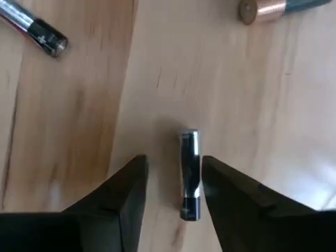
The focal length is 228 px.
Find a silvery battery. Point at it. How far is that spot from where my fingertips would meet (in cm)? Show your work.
Where the fingertips would meet: pixel (175, 165), depth ≈ 10.9 cm
Silvery battery: pixel (189, 174), depth ≈ 9.4 cm
Ahead = object depth - fingertip depth = 9.4 - 10.9 = -1.5 cm
Right of the fingertips ≈ 0.4 cm
Down from the fingertips ≈ 0.1 cm
Total distance = sqrt(ahead^2 + right^2 + down^2) = sqrt((-1.5)^2 + 0.4^2 + 0.1^2) = 1.6 cm
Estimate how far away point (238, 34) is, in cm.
9.9
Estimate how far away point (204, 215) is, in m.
0.101
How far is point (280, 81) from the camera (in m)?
0.106
